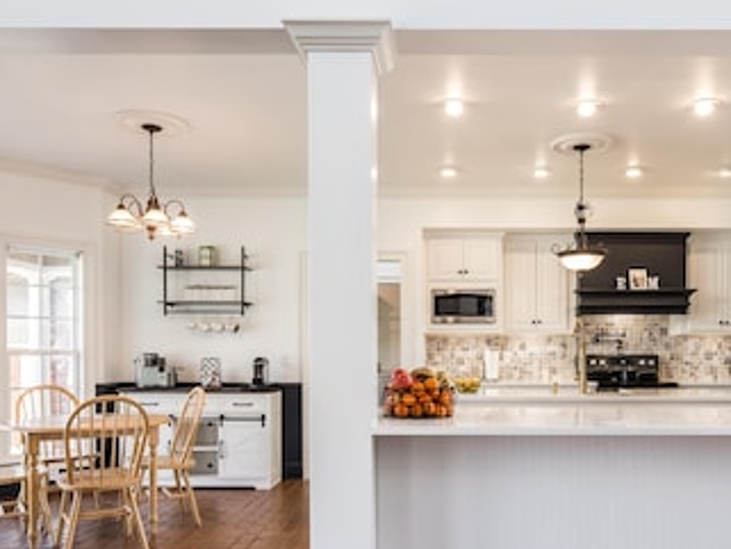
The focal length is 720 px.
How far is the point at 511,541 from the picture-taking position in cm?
267

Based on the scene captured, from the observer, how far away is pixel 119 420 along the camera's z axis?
14.5ft

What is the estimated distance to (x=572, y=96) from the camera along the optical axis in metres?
4.02

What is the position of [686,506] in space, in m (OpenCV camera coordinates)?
(1.26, 0.91, 2.60)

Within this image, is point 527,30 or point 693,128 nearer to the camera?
point 527,30

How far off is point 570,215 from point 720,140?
5.36ft

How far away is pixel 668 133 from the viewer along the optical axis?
4.60 meters

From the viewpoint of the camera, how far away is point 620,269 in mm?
6195

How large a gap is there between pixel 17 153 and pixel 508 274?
4056 mm

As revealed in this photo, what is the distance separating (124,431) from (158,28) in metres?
2.42

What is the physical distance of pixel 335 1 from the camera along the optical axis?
2.73 meters

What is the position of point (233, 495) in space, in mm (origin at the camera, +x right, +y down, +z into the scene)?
(-1046, 1787, 5742)

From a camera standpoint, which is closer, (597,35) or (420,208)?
(597,35)

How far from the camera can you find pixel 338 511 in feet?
8.43

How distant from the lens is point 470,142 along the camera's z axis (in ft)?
16.1

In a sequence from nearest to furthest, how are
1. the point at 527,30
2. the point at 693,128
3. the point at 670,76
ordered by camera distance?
the point at 527,30
the point at 670,76
the point at 693,128

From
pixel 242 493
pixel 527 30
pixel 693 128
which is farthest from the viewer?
pixel 242 493

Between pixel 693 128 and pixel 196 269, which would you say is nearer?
pixel 693 128

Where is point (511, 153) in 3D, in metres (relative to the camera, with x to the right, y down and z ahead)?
(1.06, -0.85, 5.15)

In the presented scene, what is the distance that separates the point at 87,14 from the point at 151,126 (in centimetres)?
204

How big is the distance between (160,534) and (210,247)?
2848 millimetres

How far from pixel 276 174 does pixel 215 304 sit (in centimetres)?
138

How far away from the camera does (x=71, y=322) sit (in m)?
6.31
